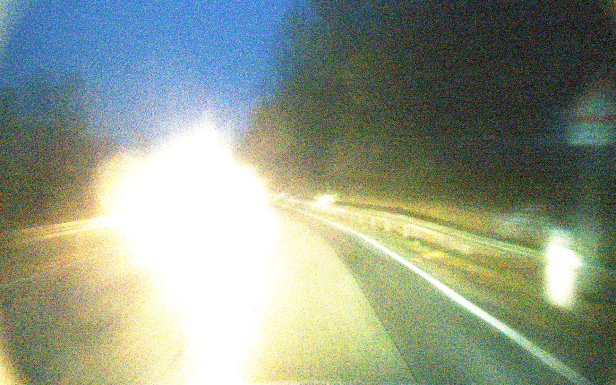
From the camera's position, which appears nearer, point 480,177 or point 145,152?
point 480,177

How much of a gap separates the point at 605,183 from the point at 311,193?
35638mm

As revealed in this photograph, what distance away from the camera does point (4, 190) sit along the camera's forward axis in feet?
150

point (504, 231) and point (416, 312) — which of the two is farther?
point (504, 231)

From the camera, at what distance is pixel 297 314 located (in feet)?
22.1

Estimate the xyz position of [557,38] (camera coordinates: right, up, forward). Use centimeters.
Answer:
(362, 213, 766)

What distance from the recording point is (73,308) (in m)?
7.24

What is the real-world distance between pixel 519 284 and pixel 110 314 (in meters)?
6.26

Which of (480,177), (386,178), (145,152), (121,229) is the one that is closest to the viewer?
(121,229)

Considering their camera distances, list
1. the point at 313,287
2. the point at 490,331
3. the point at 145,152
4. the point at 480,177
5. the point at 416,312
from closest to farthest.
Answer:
the point at 490,331 < the point at 416,312 < the point at 313,287 < the point at 480,177 < the point at 145,152

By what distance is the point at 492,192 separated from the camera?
59.0 ft

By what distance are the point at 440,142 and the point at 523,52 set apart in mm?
19404

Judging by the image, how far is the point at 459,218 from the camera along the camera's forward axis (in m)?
17.5

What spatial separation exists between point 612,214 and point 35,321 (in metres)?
12.3

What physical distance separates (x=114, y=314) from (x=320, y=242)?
9.92 m

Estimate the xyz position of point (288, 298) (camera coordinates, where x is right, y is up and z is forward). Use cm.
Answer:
(-36, -153, 764)

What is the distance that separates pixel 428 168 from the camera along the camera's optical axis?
82.9 ft

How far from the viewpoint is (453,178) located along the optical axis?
71.3ft

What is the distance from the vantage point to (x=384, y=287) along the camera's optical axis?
8.70m

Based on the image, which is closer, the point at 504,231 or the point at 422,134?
the point at 504,231

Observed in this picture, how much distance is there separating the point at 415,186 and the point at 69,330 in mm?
20131

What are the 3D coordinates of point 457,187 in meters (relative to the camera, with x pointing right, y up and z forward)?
(5.67, 0.06, 20.35)

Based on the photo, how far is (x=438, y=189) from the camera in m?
21.8
